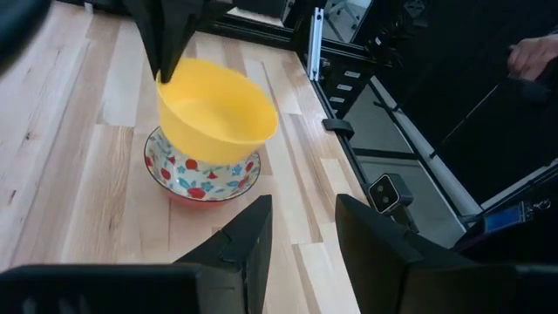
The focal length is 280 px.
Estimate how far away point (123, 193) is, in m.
0.30
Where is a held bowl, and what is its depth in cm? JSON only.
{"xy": [216, 111], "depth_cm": 29.8}
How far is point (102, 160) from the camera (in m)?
0.32
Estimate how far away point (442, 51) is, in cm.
212.2
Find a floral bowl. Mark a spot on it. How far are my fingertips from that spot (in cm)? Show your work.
Where the fingertips would meet: at (307, 209), depth ≈ 11.0 cm
Floral bowl: at (202, 178), depth ≈ 25.7 cm
Ahead = object depth - fingertip depth = 25.7 - 11.0 = 14.7 cm
Right of the fingertips ≈ -8.1 cm
Down from the fingertips ≈ -0.2 cm
Distance = √(ahead² + right² + down²) = √(14.7² + (-8.1)² + (-0.2)²) = 16.8 cm
